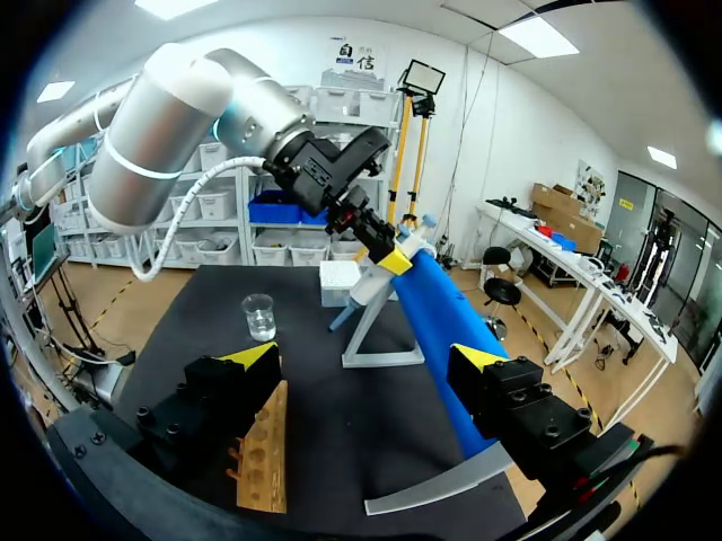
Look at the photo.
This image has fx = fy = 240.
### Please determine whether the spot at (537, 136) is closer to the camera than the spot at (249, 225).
no

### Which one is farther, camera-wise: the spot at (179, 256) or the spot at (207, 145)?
spot at (179, 256)

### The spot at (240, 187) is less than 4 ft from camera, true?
no

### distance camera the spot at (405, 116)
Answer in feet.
4.7

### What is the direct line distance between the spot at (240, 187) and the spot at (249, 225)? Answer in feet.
1.1

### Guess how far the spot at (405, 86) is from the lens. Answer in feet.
4.1

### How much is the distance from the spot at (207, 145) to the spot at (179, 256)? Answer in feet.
3.7

